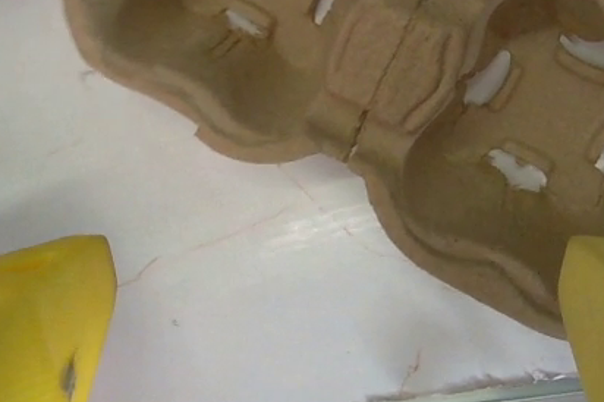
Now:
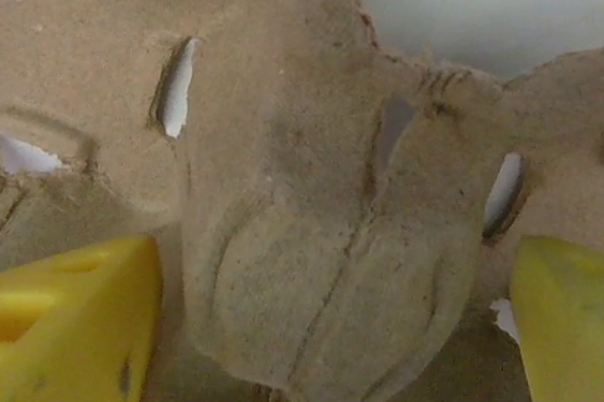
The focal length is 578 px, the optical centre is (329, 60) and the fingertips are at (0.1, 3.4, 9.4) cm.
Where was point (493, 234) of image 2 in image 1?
[490, 103]
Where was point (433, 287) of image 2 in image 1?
[441, 57]
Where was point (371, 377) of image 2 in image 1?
[410, 103]
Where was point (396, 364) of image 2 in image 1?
[422, 100]
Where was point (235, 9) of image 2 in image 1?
out of view
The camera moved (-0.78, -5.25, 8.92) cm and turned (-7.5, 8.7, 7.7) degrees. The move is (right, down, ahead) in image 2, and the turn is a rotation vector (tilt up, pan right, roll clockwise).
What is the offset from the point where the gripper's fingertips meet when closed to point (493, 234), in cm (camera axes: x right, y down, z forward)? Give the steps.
Match in image 1: (490, 103)
Lens distortion: small
Without the rotation = (490, 103) rotated by (7.5, -8.7, -7.7) degrees = (398, 12)
Shift in y = 12 - 234 = -222 px
Pixels from centre = 12 - 60 = -48 px
Depth = (focal length × move down - pixels from centre × move ahead) / shift = (578 × (-5.25) - (-48) × 8.92) / (-222) = (-3034.5 - (-428.16)) / (-222) = -2606.34 / (-222) = 11.7 cm
Right of the camera = (x - centre x) × depth / focal length = (493 - 329) × 11.7 / 578 = 3.3 cm
Down from the camera = (y - centre y) × depth / focal length = (234 - 60) × 11.7 / 578 = 3.5 cm
From the fingertips = (right, down, depth) - fingertips = (3.3, 3.5, 11.7) - (0.1, 3.4, 9.4) = (3.2, 0.1, 2.3) cm
Between the fingers? no
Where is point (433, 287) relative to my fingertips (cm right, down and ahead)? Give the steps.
Match in image 1: (441, 57)
Lens distortion: small
Without the rotation = (441, 57) rotated by (7.5, -8.7, -7.7) degrees = (346, -27)
Shift in y = -27 - 287 = -314 px
Pixels from centre = -27 - 60 = -87 px
Depth = (focal length × move down - pixels from centre × move ahead) / shift = (578 × (-5.25) - (-87) × 8.92) / (-314) = (-3034.5 - (-776.04)) / (-314) = -2258.46 / (-314) = 7.2 cm
Right of the camera = (x - centre x) × depth / focal length = (433 - 329) × 7.2 / 578 = 1.3 cm
Down from the camera = (y - centre y) × depth / focal length = (287 - 60) × 7.2 / 578 = 2.8 cm
From the fingertips = (right, down, depth) - fingertips = (1.3, 2.8, 7.2) - (0.1, 3.4, 9.4) = (1.2, -0.6, -2.2) cm
Between the fingers? maybe
